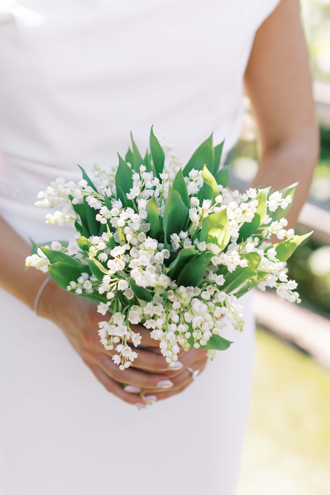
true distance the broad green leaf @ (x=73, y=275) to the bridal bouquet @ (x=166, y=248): 9 cm
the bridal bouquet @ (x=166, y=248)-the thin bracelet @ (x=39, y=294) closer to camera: The bridal bouquet
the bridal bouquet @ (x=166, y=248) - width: 23 cm
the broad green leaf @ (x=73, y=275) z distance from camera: 53 cm
